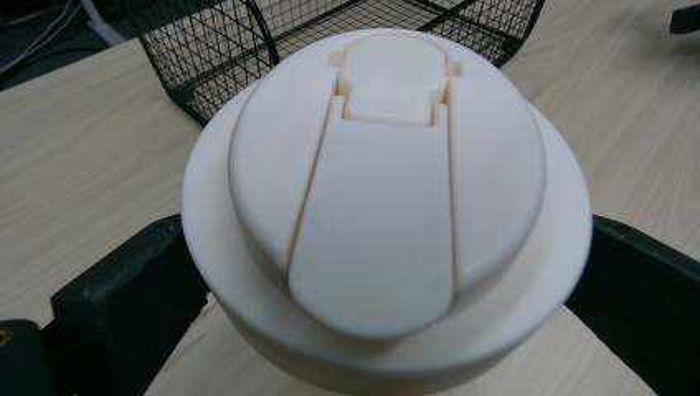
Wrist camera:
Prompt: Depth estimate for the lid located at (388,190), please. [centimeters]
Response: About 5.6 centimeters from the camera.

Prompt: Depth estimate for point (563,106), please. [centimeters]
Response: About 34.3 centimeters from the camera.

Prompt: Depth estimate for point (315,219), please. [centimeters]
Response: About 5.4 centimeters from the camera.

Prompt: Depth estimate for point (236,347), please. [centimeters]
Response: About 21.8 centimeters from the camera.

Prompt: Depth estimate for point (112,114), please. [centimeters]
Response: About 34.3 centimeters from the camera.

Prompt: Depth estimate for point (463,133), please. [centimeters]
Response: About 6.2 centimeters from the camera.

